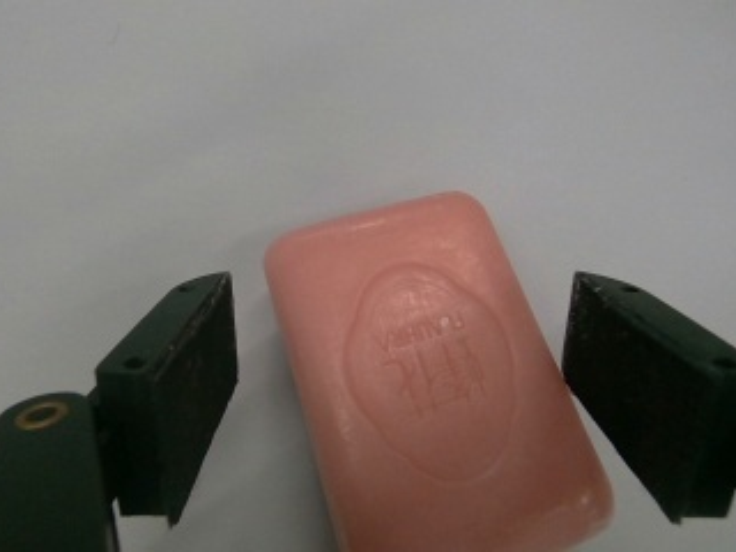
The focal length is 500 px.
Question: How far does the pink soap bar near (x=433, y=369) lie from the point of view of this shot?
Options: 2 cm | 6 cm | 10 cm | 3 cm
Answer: 10 cm

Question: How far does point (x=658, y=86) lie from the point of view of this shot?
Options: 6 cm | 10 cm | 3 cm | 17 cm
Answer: 17 cm

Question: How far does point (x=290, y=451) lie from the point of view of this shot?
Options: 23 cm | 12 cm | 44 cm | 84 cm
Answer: 12 cm

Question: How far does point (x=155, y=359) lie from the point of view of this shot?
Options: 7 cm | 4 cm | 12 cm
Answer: 7 cm

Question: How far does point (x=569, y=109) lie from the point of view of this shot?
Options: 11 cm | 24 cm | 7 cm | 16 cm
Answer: 16 cm

